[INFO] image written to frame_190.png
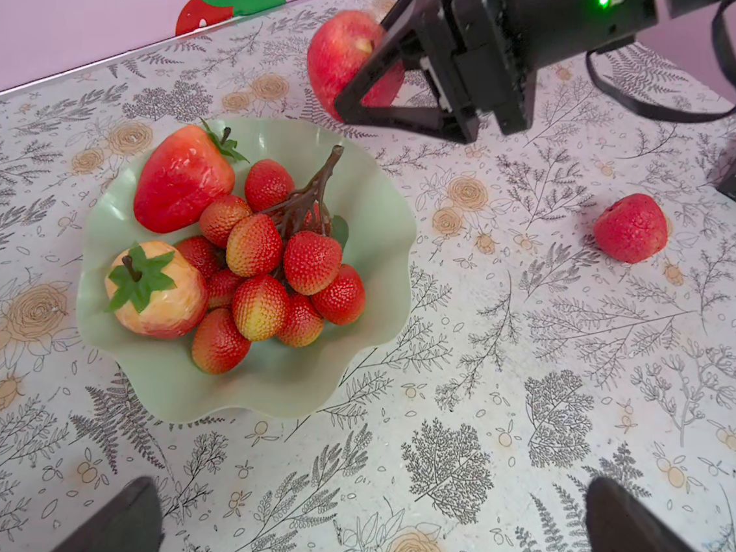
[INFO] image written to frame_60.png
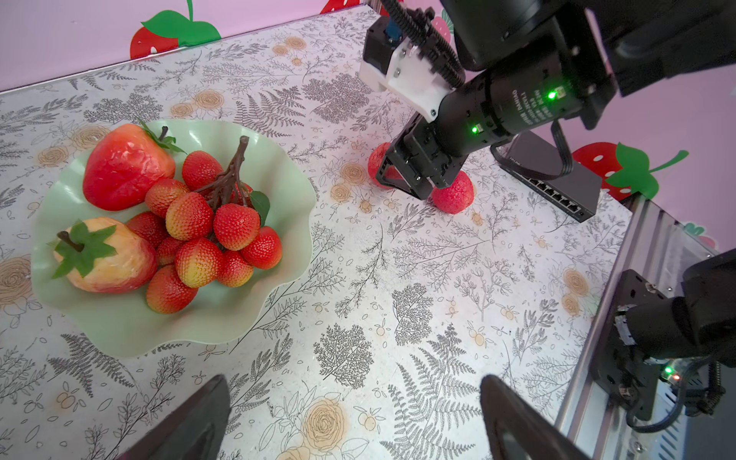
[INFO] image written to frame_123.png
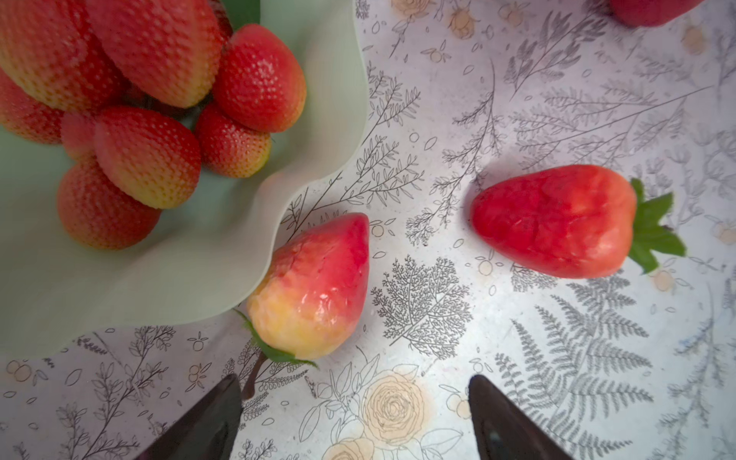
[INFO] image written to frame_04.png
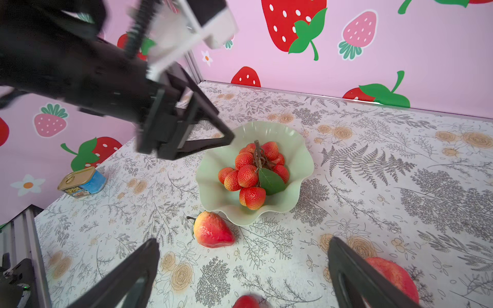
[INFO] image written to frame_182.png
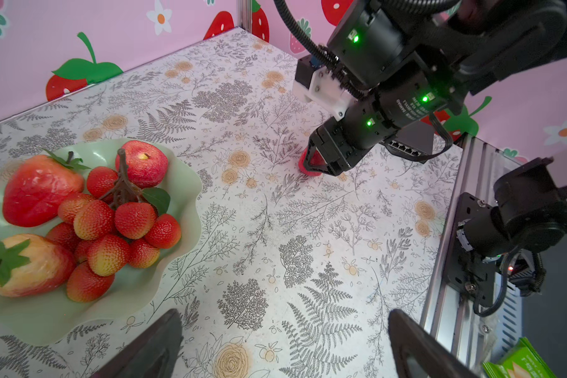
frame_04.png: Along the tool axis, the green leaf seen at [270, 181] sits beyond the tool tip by 182 millimeters.
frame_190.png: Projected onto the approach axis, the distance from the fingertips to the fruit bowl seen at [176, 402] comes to 133 millimeters.
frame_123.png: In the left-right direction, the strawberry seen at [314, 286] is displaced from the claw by 16 millimeters left.
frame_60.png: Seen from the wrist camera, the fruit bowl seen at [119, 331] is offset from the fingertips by 182 millimeters left.
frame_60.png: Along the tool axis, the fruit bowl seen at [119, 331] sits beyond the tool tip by 89 millimeters.
